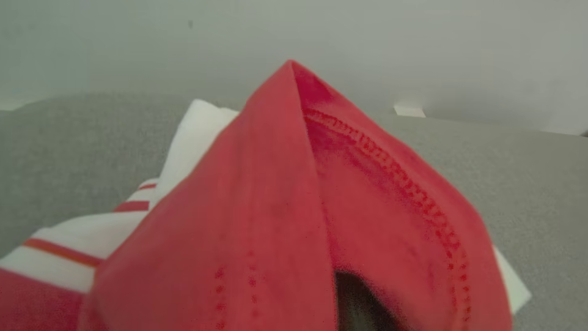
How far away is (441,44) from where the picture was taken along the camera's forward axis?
17.99 inches

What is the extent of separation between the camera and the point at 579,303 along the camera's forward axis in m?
0.197

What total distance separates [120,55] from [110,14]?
0.062 meters

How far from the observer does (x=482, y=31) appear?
43.8 centimetres

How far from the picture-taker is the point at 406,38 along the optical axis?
0.443m

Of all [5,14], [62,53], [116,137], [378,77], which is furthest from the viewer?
[378,77]

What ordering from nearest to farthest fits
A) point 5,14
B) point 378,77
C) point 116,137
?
point 116,137 → point 5,14 → point 378,77

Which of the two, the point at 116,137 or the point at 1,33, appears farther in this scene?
the point at 1,33

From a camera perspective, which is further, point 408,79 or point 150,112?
point 408,79

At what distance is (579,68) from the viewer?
536mm

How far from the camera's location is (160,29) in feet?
1.238

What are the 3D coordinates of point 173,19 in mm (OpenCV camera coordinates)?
(-148, -180, 368)

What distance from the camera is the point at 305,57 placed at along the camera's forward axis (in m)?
0.456

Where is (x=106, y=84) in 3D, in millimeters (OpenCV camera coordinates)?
(-267, -115, 438)

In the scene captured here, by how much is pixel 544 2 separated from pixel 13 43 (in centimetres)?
72.4

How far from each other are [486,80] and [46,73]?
71.6cm

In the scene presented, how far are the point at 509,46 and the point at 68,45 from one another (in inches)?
26.03

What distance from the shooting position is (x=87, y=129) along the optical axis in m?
0.191

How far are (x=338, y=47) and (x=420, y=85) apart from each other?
0.193m

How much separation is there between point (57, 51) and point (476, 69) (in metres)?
0.646

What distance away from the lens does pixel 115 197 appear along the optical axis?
6.45 inches

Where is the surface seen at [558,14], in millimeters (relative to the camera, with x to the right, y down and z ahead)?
(427, -244, 416)

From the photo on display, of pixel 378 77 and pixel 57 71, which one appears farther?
pixel 378 77
